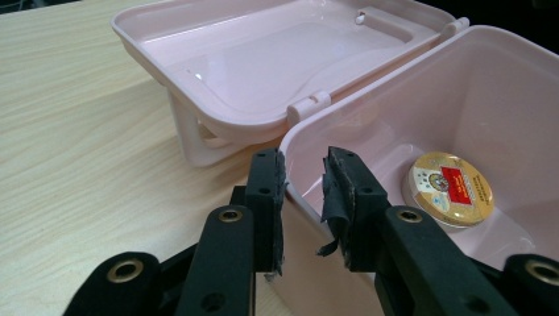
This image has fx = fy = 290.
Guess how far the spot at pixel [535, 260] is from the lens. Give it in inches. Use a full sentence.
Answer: The scene depth at the spot at pixel [535, 260] is 2.4 inches.
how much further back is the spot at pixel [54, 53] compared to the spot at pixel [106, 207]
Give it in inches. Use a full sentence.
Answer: The additional distance from the camera to the spot at pixel [54, 53], beyond the spot at pixel [106, 207], is 3.8 inches.
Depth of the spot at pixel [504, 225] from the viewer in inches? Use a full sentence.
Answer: From the lens, the spot at pixel [504, 225] is about 9.7 inches away.
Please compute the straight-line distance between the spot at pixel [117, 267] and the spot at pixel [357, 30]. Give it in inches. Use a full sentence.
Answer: The 3D distance between the spot at pixel [117, 267] and the spot at pixel [357, 30] comes to 10.1 inches.
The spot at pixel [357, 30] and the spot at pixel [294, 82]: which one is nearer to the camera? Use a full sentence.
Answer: Of the spot at pixel [357, 30] and the spot at pixel [294, 82], the shallower in depth is the spot at pixel [294, 82].
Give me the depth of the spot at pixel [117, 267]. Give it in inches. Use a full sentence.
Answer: The scene depth at the spot at pixel [117, 267] is 2.4 inches.
